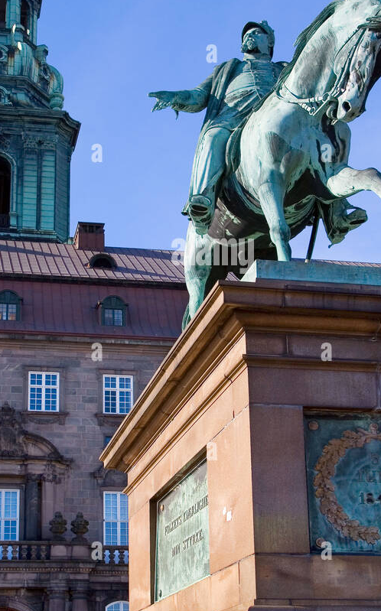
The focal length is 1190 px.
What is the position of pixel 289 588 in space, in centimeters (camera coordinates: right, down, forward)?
(59, 167, 705)

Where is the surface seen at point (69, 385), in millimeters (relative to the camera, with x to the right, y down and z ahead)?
(-4367, 2865, 43039)

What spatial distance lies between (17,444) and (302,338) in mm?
34924

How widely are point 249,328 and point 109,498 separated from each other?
35176 millimetres

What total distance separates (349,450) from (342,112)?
2.62 meters

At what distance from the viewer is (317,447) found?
753 cm

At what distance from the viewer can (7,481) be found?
41.2 metres

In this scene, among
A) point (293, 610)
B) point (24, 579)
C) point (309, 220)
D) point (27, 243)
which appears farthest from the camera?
point (27, 243)

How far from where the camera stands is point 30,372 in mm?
42776

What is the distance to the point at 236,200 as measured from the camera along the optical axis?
10.0 m

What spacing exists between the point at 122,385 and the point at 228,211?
33619 millimetres

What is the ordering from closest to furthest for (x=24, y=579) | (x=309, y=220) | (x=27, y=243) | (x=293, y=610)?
(x=293, y=610) → (x=309, y=220) → (x=24, y=579) → (x=27, y=243)

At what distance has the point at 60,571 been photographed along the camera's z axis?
39.6 meters

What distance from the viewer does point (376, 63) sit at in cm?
863

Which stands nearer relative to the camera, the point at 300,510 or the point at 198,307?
the point at 300,510

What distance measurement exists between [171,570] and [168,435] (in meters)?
1.10

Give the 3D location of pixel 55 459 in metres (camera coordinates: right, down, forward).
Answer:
(-4.70, 5.38, 41.61)

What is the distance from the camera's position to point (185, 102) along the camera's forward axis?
10.3m

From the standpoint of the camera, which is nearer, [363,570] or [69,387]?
[363,570]

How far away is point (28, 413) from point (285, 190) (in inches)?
1335

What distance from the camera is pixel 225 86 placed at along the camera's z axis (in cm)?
1056

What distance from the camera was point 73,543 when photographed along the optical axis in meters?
40.1
